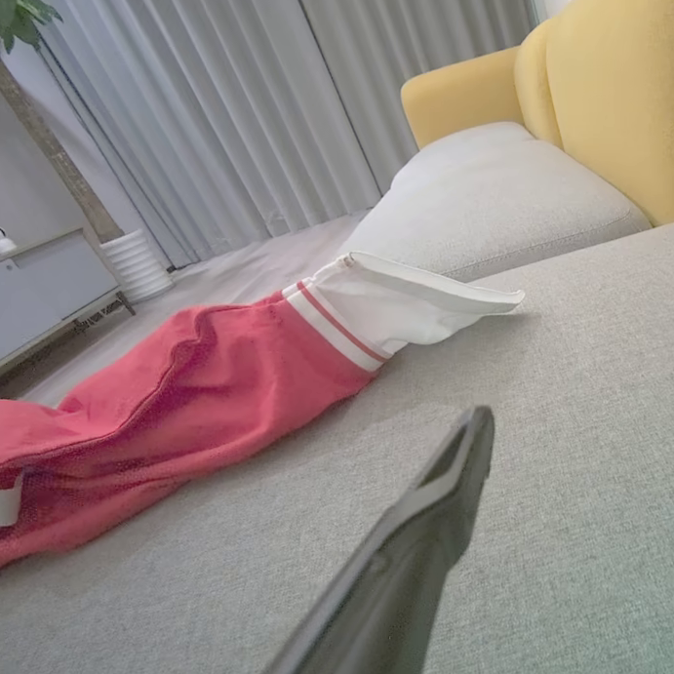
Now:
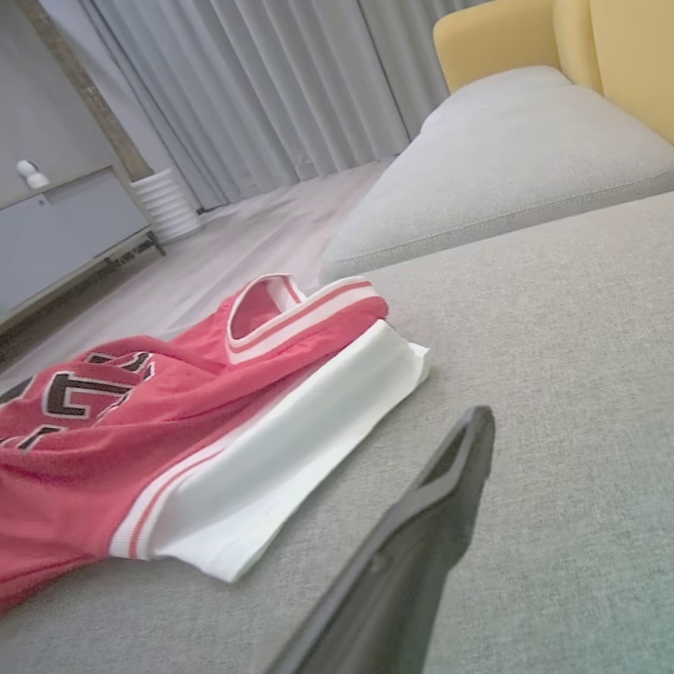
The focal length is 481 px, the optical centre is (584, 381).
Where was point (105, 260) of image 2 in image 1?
[73, 322]
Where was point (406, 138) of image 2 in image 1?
[377, 192]
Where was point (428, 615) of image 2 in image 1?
on the gripper
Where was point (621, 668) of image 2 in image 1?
[559, 637]
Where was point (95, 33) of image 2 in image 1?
[65, 101]
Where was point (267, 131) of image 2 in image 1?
[239, 189]
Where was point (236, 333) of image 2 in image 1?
hidden
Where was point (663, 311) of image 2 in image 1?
[602, 344]
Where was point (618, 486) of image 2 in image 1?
[560, 491]
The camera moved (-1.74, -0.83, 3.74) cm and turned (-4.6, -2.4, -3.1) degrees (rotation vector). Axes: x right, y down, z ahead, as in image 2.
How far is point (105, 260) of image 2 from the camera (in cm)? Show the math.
Same point in image 1: (73, 322)
Lens distortion: too large to triangulate
Depth by eye ≈ 226.6 cm
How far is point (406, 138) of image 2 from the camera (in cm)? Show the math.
Same point in image 1: (377, 192)
Lens distortion: small
Corrected for the turn = (377, 192) rotated by (4.6, 2.4, 3.1) degrees = (405, 139)
Parallax in x = 405 - 406 = -1 px, too small to triangulate
Depth by eye ≈ 344.5 cm
